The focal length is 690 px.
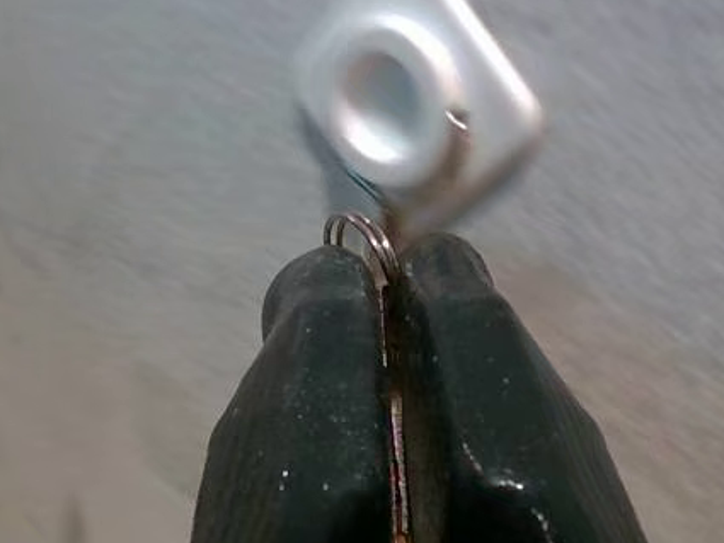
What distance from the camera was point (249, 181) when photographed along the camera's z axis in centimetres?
15.7

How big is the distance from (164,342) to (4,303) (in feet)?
0.476

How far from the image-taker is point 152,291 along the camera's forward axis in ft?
0.680

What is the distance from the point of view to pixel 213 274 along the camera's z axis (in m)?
0.182

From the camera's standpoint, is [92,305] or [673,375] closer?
[673,375]

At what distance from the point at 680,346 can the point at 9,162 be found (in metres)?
0.232

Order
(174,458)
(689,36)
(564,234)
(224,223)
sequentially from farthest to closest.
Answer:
1. (174,458)
2. (224,223)
3. (564,234)
4. (689,36)

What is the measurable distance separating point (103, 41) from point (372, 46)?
9.8 cm

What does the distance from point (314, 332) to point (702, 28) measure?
2.53 inches

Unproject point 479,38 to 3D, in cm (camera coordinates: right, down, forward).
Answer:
(1.8, -3.6, 10.6)

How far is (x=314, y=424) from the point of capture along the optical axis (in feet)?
0.201

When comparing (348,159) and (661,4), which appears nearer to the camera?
(661,4)

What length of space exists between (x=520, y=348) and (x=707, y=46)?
0.050 m

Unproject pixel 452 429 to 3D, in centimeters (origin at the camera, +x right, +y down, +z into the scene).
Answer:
(0.8, 1.4, 6.3)

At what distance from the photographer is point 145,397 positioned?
0.774 ft

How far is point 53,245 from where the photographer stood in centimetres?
24.5

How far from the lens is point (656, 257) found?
10.4 centimetres

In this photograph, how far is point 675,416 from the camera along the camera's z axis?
0.366 ft

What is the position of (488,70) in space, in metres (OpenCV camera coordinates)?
(0.019, -0.031, 0.106)

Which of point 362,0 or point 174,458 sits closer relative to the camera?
point 362,0

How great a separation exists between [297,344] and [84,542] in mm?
354

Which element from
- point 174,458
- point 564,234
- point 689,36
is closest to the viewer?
point 689,36

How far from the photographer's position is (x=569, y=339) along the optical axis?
0.118 m
